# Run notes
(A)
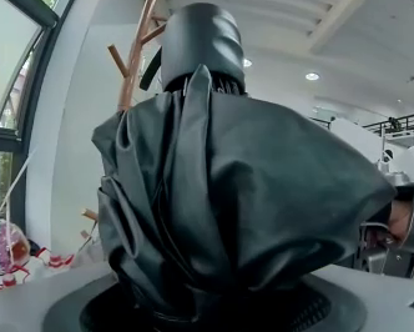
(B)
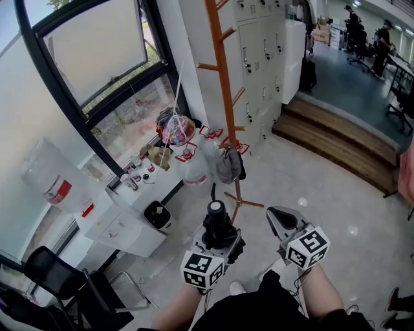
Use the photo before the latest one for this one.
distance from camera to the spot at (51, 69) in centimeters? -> Roughly 89.8 cm
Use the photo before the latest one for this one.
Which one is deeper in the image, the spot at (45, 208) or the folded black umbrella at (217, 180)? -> The spot at (45, 208)
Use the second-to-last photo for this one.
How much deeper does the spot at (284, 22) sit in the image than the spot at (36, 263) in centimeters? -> Roughly 110.2 cm
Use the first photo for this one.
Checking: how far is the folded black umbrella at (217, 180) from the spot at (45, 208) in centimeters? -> Roughly 130.6 cm
